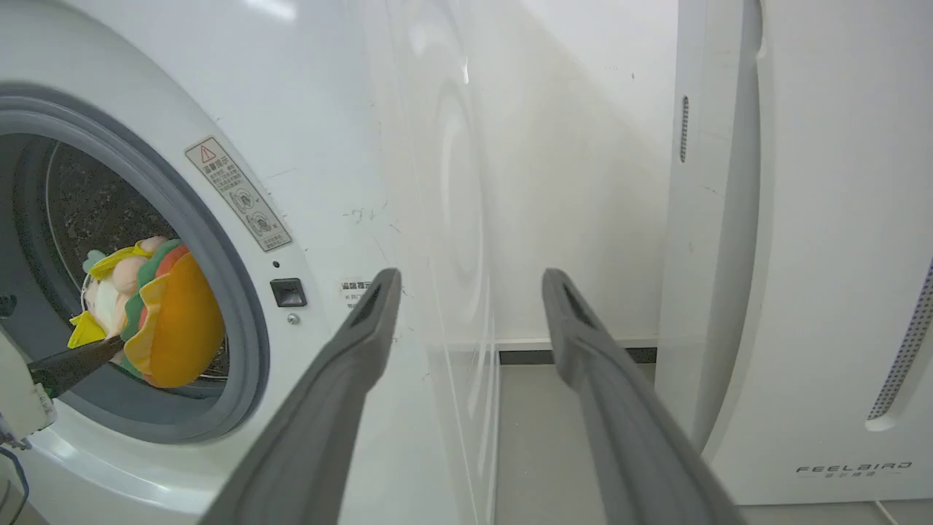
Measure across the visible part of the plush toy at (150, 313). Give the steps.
Physical span: about 12.7 cm
Edges: (137, 375), (167, 240)
Span in pixels = sqrt((167 - 137)^2 + (375 - 240)^2) = 138 px
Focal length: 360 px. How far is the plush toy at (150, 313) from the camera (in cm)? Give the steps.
Distance from the camera = focal length * physical span / span in pixels = 360 * 12.7 / 138 = 33.1 cm
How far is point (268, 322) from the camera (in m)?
0.277
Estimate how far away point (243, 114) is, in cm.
19.5
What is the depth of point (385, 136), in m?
0.197
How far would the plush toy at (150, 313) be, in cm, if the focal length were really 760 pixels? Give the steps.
Distance from the camera = focal length * physical span / span in pixels = 760 * 12.7 / 138 = 69.9 cm
